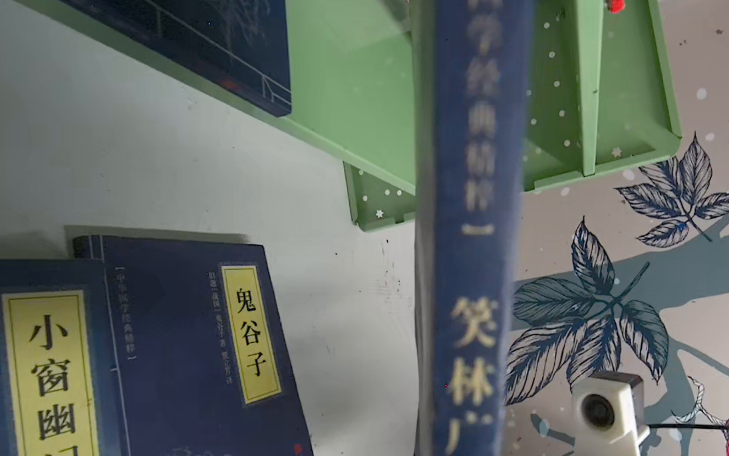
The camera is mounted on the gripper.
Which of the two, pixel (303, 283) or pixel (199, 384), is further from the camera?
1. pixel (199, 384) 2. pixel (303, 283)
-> 2
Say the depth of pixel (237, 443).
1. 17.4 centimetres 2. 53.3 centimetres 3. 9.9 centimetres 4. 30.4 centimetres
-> 4
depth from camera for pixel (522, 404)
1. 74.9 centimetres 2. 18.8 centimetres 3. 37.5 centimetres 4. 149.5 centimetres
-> 1
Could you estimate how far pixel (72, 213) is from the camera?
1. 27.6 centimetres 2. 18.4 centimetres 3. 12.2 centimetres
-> 1
